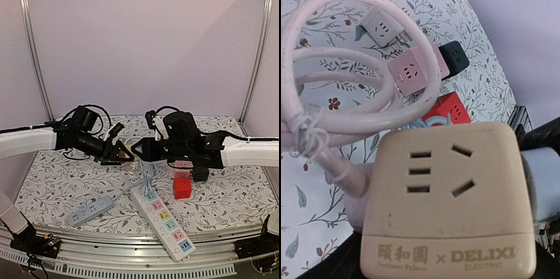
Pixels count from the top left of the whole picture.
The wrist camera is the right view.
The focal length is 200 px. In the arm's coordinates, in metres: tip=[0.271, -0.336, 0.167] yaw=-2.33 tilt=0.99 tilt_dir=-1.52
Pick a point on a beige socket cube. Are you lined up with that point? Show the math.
Beige socket cube: at (444, 197)
Going straight down, the gripper lands at: (337, 201)
Error right in the image ≈ -0.024 m (measured parallel to the ground, though from here the point appears right of the landing spot)
Error up in the image ≈ 0.025 m
Image right, in the arm's axes = (cos(yaw), sin(yaw)) = (cos(-2.33), sin(-2.33)) = (-0.688, -0.725)
Image up, in the arm's axes = (-sin(yaw), cos(yaw)) = (0.725, -0.688)
Move = error right × image right + error up × image up = -0.024 × (-0.688, -0.725) + 0.025 × (0.725, -0.688) = (0.035, 0.000) m
Goal = tip + move = (0.271, -0.336) + (0.035, 0.000) = (0.306, -0.336) m
Length of the move = √(0.035² + 0.000²) = 0.035 m
Lined up (within 0.02 m)? 0.035 ≥ 0.02, so no
